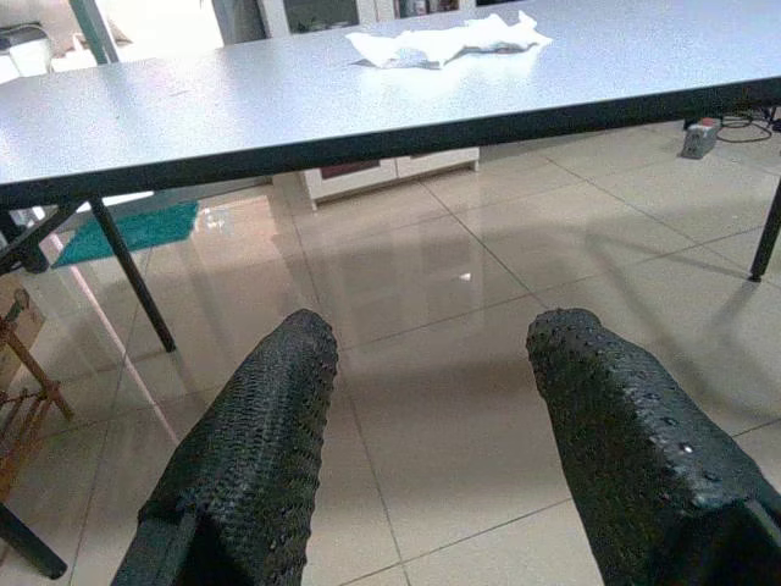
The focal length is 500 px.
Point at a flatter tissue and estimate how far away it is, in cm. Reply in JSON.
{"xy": [486, 36], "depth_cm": 54.8}
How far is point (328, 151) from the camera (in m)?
0.385
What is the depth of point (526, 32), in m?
0.535
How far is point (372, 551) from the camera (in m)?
0.797
